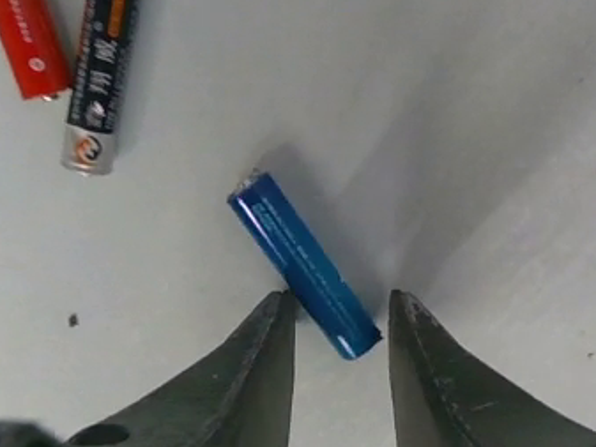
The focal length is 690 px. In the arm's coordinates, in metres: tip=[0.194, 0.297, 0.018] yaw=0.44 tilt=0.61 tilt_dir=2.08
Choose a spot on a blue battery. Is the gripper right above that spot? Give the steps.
Blue battery: pixel (260, 205)
Where the gripper would land: (339, 307)
Gap right in the picture ≈ -0.016 m
Gap up in the picture ≈ 0.023 m
Picture right, in the arm's axes = (cos(yaw), sin(yaw)) = (cos(0.44), sin(0.44)) = (0.905, 0.426)
Picture up, in the arm's axes = (-sin(yaw), cos(yaw)) = (-0.426, 0.905)
Move = gap right · picture right + gap up · picture up = -0.016 · (0.905, 0.426) + 0.023 · (-0.426, 0.905) = (-0.024, 0.014) m
Goal = tip + move = (0.194, 0.297) + (-0.024, 0.014) = (0.170, 0.311) m
Distance to move = √((-0.024)² + 0.014²) = 0.028 m
Lined up (within 0.02 m)? 0.028 ≥ 0.02, so no
